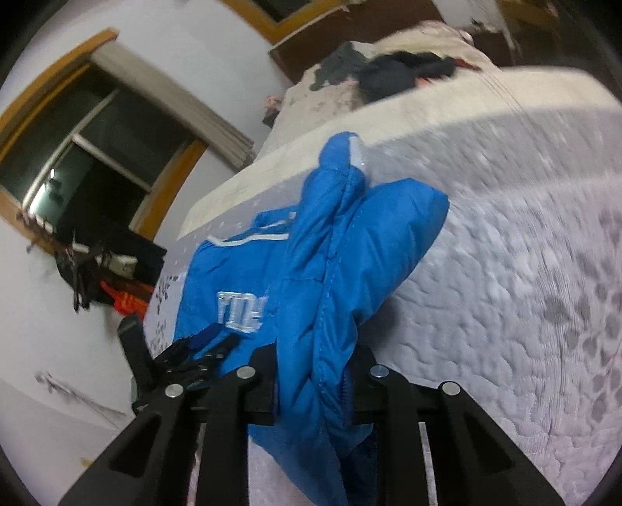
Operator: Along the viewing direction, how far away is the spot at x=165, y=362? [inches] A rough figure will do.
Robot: approximately 10 in
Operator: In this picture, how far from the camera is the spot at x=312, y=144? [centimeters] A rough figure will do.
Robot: approximately 48 cm
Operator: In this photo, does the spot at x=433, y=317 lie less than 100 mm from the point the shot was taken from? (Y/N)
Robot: N
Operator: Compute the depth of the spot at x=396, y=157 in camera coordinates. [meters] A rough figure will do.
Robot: approximately 0.30 m
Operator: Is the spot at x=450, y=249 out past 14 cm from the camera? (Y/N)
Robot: Y
